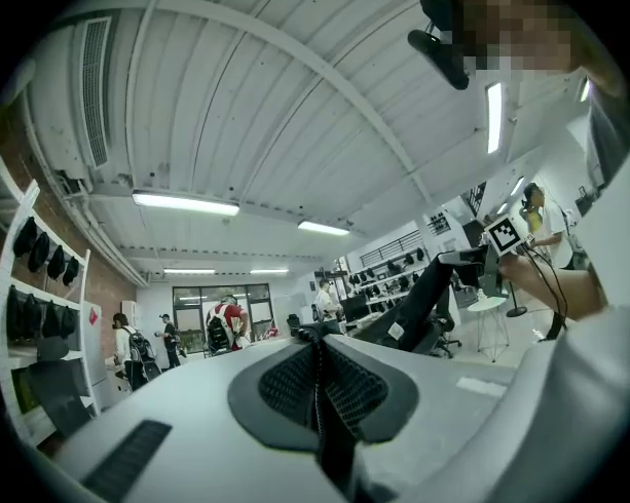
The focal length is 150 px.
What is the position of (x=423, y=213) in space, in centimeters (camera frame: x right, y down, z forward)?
(264.9, -96.0, 328.6)

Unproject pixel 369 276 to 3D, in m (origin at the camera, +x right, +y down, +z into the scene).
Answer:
(1.393, 0.644, 3.818)

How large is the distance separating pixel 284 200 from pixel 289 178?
49.2cm

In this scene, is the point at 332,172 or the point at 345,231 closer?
the point at 332,172

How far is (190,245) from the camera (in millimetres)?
2942

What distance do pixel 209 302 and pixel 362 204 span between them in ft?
17.217

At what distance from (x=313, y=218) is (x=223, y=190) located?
1767 mm

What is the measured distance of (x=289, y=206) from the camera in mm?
2638

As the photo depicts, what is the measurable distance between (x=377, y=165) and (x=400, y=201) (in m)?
1.417

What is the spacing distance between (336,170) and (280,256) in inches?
126.45

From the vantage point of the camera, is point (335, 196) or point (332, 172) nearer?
point (332, 172)

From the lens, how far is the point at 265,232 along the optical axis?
3.235m

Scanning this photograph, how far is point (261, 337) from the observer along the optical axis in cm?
501.1

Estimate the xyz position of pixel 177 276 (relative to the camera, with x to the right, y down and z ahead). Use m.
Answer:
(-4.381, 0.769, 4.000)

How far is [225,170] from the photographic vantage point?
164.5 cm

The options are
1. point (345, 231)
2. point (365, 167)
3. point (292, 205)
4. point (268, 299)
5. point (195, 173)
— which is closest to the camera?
point (195, 173)

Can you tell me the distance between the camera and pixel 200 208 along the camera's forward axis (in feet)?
5.122

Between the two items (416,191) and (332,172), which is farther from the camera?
(416,191)

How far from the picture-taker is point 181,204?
1.394 meters

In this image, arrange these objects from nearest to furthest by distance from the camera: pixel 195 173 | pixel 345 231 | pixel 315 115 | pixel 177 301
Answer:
pixel 315 115 → pixel 195 173 → pixel 345 231 → pixel 177 301

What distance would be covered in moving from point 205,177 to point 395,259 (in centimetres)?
382.4

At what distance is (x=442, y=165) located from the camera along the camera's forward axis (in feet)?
6.957

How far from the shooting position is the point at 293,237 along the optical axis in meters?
3.756
